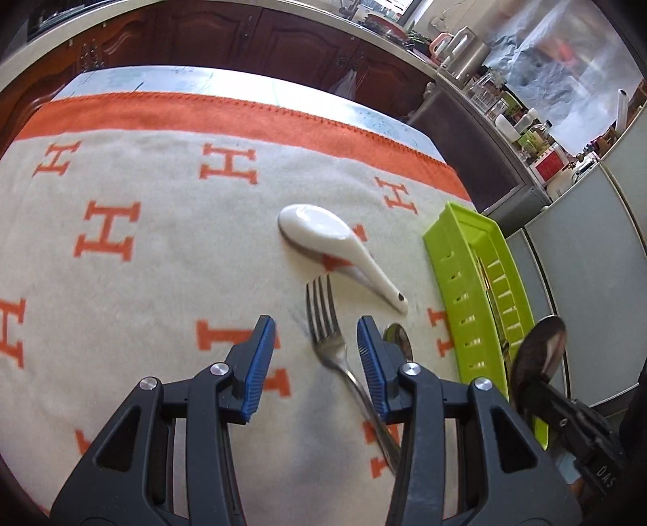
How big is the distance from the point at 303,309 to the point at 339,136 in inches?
8.35

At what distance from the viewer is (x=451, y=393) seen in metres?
0.07

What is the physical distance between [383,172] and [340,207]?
101 mm

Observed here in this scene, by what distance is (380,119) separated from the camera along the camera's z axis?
1.216 feet

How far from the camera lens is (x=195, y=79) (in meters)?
0.24

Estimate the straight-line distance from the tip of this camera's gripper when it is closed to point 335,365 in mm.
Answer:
37

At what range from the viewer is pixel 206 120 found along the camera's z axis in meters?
0.20

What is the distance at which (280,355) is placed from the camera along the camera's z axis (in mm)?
132

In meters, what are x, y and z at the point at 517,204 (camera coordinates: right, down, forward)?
(0.578, -0.142, 0.534)

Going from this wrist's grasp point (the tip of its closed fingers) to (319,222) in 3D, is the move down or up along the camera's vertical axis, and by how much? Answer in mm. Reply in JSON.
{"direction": "up", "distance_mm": 56}

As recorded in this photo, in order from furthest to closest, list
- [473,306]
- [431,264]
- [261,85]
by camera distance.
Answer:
[261,85]
[431,264]
[473,306]

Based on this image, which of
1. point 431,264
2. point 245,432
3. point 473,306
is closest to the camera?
point 245,432

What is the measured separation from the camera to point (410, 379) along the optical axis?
7.1 cm

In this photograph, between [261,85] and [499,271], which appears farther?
[261,85]

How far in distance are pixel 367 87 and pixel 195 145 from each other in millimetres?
918

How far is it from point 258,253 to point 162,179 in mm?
94

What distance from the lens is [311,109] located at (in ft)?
0.95

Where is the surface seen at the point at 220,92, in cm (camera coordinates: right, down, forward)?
(-11.6, -19.5, 23.7)

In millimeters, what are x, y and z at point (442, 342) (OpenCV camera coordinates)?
(108, 76, 185)

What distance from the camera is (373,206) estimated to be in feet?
0.75

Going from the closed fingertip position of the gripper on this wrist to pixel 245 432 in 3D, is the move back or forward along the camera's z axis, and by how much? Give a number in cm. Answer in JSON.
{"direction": "back", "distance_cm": 2.8}

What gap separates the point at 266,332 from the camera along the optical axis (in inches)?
4.08

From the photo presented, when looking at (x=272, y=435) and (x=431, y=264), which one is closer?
(x=272, y=435)

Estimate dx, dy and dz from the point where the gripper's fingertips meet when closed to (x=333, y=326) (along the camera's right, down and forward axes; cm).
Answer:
(1.1, 1.0, 2.1)

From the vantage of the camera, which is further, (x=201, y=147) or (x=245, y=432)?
(x=201, y=147)

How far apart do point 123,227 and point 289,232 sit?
115 mm
